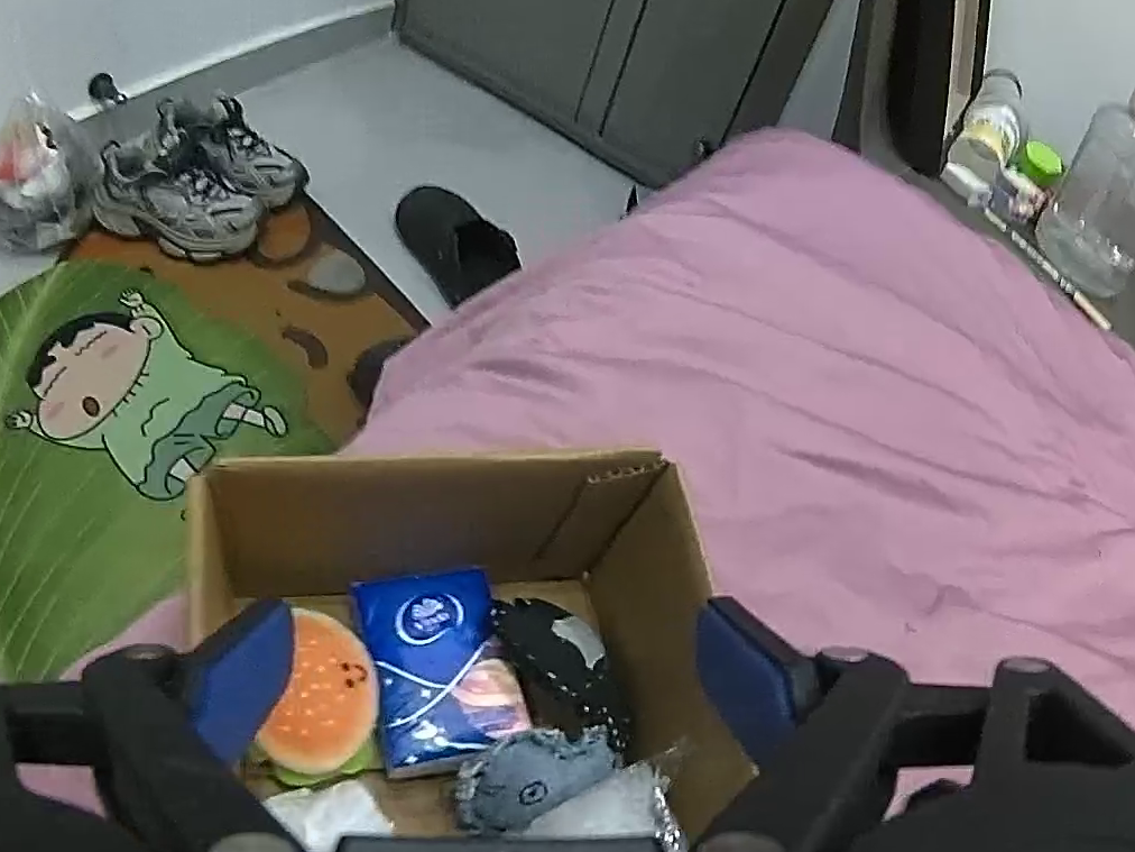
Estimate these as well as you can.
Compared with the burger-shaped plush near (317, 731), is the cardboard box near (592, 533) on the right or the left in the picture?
right
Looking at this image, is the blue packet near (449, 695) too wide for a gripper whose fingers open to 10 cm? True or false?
False.
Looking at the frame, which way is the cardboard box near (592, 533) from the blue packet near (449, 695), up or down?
up
